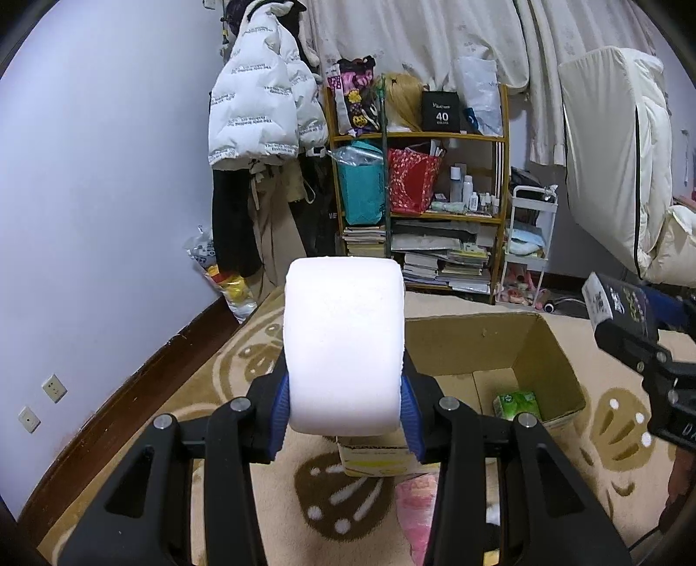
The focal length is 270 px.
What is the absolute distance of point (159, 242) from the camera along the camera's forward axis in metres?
0.918

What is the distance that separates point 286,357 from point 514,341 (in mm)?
319

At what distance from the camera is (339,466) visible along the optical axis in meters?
0.250

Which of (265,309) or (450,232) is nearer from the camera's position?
(265,309)

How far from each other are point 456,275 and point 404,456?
104.5 cm

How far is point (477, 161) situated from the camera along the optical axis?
1.033m

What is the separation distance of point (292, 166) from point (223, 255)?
46.1 cm

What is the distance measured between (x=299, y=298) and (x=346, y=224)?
102.5 cm

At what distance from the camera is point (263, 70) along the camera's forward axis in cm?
63.2

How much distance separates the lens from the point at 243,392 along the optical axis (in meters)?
0.370

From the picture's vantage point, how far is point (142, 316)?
0.875 meters

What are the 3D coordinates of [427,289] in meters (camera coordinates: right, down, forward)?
(0.378, 0.023, 1.175)

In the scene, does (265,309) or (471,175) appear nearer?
(265,309)

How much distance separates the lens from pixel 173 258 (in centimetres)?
99.1

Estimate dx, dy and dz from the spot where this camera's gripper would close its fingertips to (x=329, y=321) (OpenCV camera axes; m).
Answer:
(-0.005, -0.021, -0.030)

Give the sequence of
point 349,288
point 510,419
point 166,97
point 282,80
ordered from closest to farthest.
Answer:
point 349,288
point 510,419
point 282,80
point 166,97

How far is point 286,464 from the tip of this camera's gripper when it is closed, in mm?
222

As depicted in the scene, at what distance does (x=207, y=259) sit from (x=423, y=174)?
3.042 feet

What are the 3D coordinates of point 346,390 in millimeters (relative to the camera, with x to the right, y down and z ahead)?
(1, 39, 94)

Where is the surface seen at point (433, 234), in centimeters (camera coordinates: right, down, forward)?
(38.0, -21.2, 109.2)

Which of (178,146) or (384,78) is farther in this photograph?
(178,146)

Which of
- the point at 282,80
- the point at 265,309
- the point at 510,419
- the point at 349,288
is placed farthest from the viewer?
the point at 282,80

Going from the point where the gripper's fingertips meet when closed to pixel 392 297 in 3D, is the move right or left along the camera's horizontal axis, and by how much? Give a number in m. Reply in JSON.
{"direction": "right", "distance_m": 0.019}

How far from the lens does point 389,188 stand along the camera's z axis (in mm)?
985

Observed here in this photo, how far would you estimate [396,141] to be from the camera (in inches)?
36.21

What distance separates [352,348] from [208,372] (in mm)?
412

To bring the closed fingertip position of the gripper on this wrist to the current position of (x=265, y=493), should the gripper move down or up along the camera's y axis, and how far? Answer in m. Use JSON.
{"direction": "down", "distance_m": 0.198}
